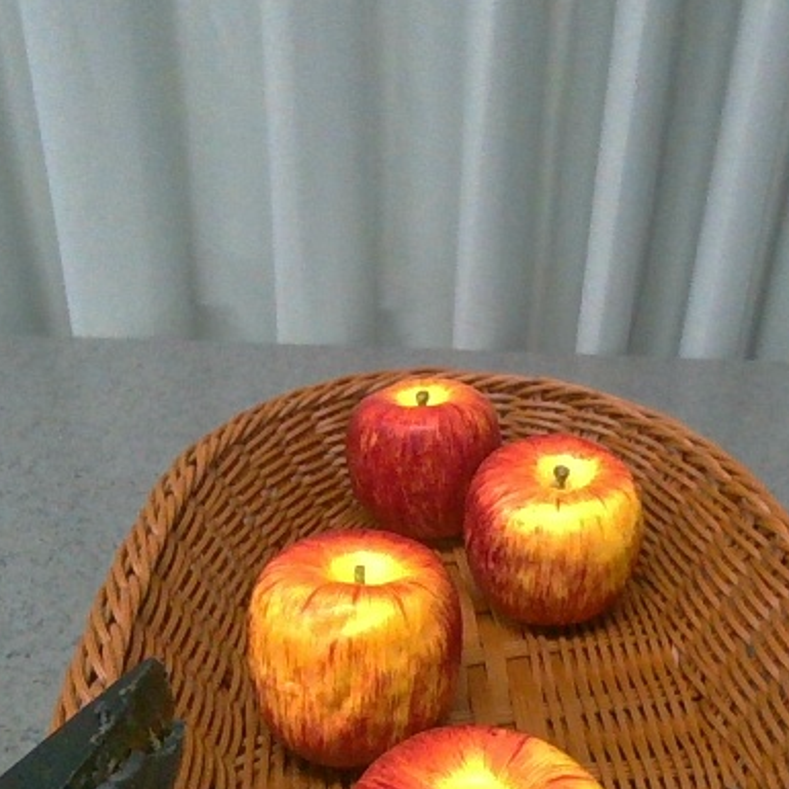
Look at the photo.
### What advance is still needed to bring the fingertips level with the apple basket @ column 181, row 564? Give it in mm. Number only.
168

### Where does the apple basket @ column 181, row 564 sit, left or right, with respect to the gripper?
left

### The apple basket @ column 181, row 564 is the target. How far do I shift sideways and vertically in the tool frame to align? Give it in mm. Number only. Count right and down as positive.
-98, 101

